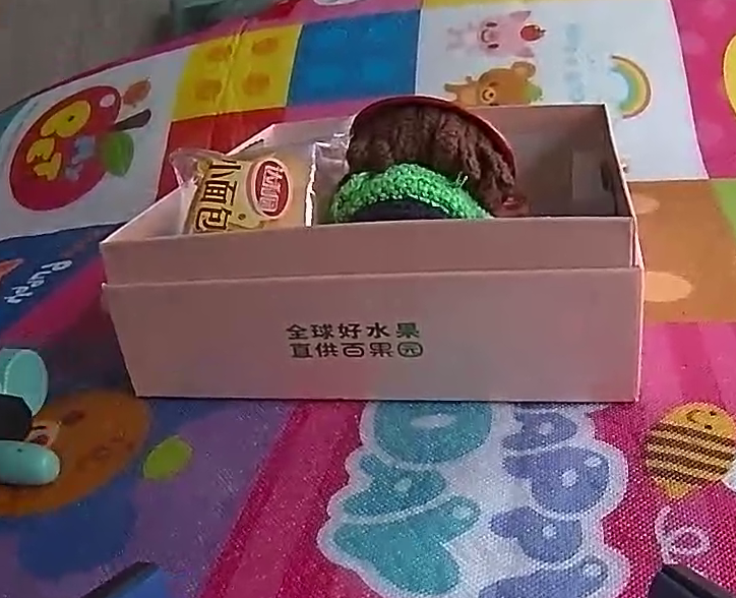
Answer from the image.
which nearer point x=188, y=465 or point x=576, y=561 = point x=576, y=561
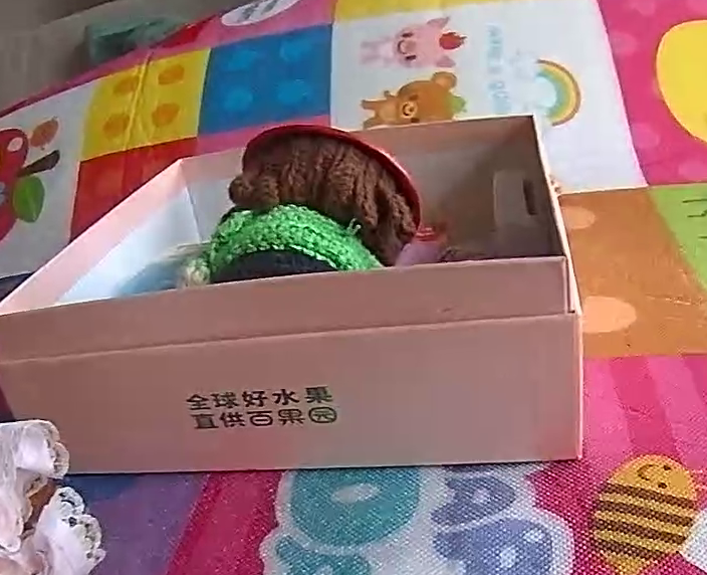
which nearer point x=23, y=503 or point x=272, y=538 = point x=23, y=503
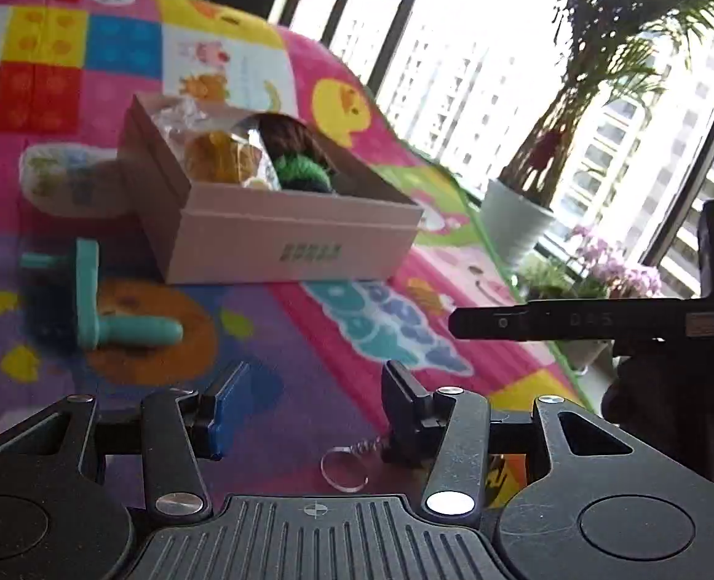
which nearer point x=508, y=210 or point x=67, y=212 = point x=67, y=212
